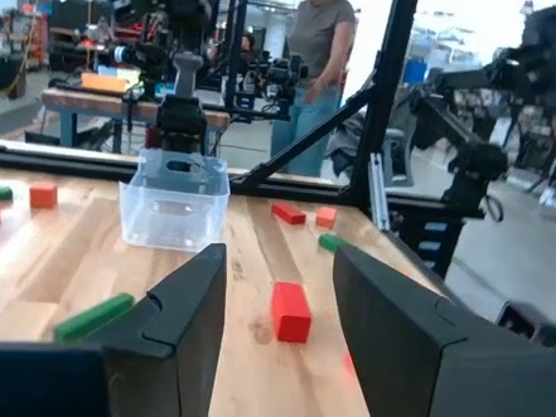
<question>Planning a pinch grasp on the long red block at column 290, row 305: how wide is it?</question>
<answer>3.8 centimeters</answer>
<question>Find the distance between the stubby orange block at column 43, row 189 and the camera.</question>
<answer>58.7 centimeters</answer>
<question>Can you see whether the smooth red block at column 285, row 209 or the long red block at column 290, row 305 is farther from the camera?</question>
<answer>the smooth red block</answer>
